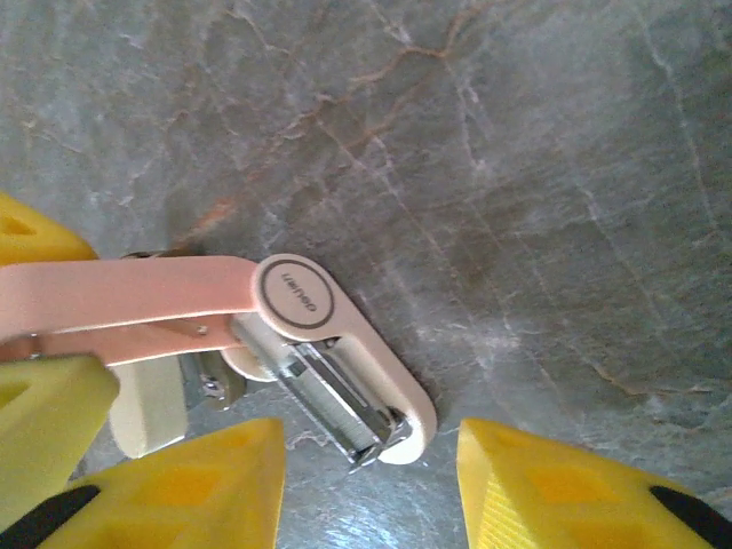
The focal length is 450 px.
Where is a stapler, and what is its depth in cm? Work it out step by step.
Position in the image: (278, 317)
Edge pixels: (12, 265), (426, 394)
Apparent size = √((426 - 12)² + (394 - 265)²) = 434 px
True size ≈ 9.6 cm
Depth = focal length · true size / apparent size = 450 · 9.6 / 434 = 10.0 cm
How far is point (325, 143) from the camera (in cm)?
11.2
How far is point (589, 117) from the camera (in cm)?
7.9
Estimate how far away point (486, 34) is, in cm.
8.3
